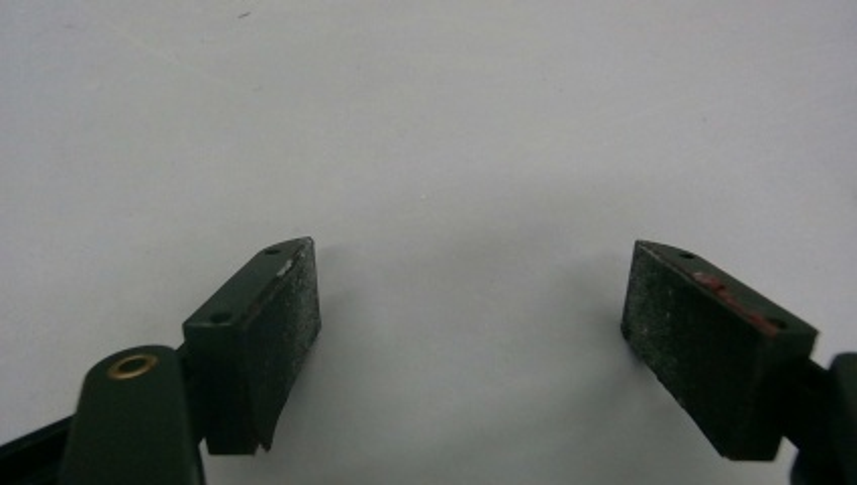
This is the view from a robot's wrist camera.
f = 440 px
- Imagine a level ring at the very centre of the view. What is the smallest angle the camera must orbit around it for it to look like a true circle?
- approx. 27°
